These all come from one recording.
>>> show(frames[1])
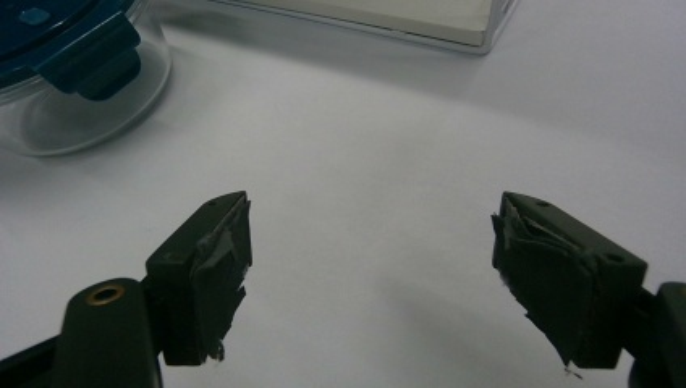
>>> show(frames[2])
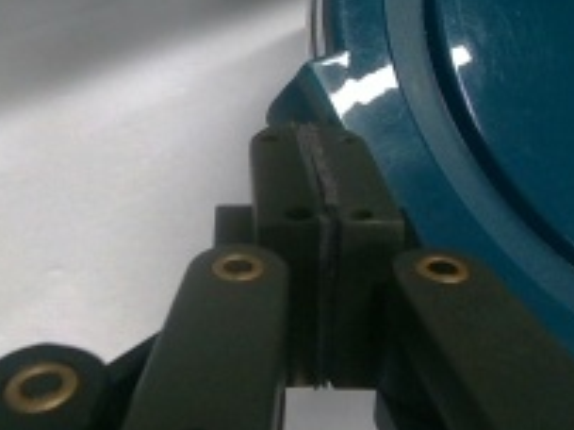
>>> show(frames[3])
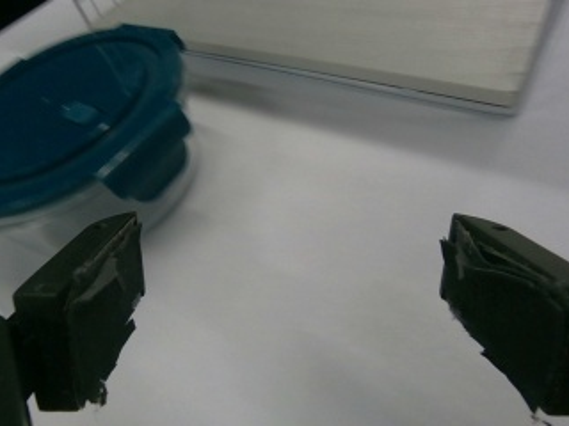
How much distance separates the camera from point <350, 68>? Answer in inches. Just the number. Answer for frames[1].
9.0

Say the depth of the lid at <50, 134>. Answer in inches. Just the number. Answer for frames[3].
7.0

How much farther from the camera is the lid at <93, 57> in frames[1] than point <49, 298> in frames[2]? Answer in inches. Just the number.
1.8

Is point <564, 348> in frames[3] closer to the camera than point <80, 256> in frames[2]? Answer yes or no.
yes

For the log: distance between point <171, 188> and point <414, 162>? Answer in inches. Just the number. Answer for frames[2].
2.8

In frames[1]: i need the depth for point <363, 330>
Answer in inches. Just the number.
5.6

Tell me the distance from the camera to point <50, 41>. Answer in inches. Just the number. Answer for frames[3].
16.2

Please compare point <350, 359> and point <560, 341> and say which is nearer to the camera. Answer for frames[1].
point <560, 341>

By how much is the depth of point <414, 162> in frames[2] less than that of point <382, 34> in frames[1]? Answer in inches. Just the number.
5.2

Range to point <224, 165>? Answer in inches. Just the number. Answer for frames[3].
9.5

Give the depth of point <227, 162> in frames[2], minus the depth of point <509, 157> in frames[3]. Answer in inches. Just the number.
-1.5

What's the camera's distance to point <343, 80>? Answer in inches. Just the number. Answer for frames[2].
4.5

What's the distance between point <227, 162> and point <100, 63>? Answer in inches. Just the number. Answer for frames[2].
1.7

